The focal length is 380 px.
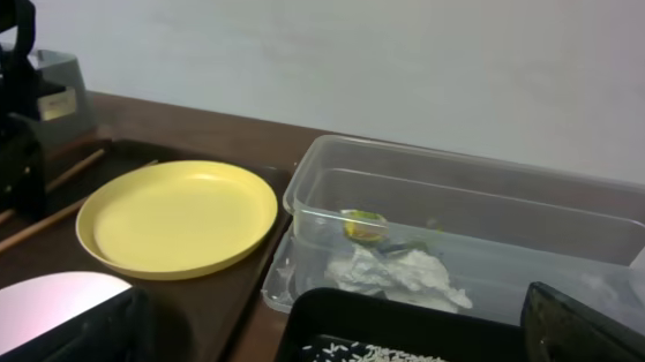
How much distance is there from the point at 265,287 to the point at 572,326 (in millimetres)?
265

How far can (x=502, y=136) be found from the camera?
22.02 inches

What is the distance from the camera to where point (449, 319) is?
254 millimetres

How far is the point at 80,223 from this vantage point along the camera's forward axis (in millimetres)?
341

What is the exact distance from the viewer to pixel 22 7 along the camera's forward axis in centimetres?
29.1

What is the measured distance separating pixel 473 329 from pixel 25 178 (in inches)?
15.41

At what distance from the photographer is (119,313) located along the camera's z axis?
0.086 metres

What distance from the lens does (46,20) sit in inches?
25.29

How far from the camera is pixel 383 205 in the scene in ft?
1.223

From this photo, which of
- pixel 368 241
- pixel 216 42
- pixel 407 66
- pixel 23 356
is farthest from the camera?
pixel 216 42

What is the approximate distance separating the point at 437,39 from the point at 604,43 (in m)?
0.209

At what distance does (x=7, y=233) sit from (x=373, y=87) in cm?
47.0

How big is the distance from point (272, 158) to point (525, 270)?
0.354 meters

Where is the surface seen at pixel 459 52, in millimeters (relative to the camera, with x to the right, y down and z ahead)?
(192, -180, 518)

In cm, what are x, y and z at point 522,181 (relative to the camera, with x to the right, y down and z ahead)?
(18.2, 0.1, 33.6)

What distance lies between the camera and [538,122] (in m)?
0.537

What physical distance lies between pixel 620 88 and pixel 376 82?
328mm

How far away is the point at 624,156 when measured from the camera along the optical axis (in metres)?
0.531

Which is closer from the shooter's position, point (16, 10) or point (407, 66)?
point (16, 10)

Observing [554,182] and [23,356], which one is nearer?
[23,356]

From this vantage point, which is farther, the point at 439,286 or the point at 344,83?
the point at 344,83

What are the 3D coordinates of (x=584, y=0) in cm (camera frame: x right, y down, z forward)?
(32.7, -22.5, 45.6)

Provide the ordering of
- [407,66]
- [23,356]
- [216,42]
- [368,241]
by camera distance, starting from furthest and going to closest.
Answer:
[216,42], [407,66], [368,241], [23,356]
